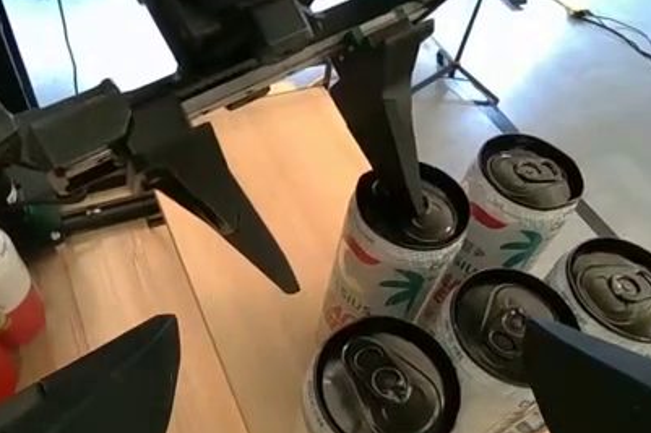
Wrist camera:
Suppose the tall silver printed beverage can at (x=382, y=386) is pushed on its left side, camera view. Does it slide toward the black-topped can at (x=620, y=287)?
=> yes
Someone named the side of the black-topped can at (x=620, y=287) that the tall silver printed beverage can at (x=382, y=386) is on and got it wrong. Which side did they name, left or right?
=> right
